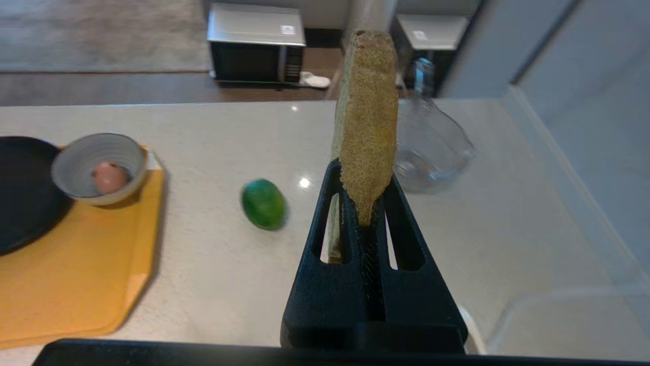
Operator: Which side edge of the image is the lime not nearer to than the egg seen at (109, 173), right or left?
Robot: left
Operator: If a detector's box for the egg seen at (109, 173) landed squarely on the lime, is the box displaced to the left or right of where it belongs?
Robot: right
